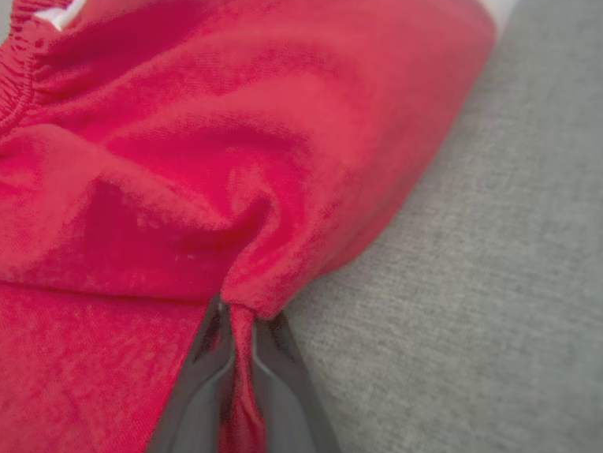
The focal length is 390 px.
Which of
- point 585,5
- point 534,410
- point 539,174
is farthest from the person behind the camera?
point 585,5

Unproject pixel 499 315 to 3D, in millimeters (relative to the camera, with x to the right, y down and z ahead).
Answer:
(38, 17, 80)

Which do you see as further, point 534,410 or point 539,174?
point 539,174

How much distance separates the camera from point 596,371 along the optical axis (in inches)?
2.82

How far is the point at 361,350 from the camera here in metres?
0.083

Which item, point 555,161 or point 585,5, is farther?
point 585,5

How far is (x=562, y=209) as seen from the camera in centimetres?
8.8

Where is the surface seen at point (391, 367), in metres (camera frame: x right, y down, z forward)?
(0.018, 0.028, 0.079)

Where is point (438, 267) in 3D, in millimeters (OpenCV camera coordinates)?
(29, 9, 88)

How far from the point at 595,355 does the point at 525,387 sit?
0.042ft

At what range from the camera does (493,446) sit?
0.069m

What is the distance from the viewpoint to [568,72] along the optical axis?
10.8 centimetres

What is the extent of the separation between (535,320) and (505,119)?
0.166ft

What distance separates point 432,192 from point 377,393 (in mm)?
47

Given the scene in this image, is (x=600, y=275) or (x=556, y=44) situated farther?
(x=556, y=44)

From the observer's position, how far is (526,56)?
114 millimetres

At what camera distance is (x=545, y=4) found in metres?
0.124

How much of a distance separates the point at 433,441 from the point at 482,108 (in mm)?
79

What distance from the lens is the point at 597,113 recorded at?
0.326 ft

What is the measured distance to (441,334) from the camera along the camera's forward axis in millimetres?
81

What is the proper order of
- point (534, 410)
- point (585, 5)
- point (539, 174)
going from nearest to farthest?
1. point (534, 410)
2. point (539, 174)
3. point (585, 5)

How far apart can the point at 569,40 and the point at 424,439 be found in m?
0.106
